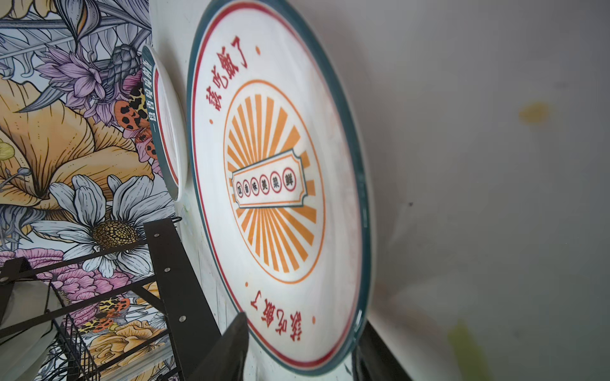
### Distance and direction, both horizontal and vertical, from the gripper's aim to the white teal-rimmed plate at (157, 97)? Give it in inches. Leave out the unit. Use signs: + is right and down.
(-8.9, -2.9)

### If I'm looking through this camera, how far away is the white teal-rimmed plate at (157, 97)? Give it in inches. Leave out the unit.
13.7

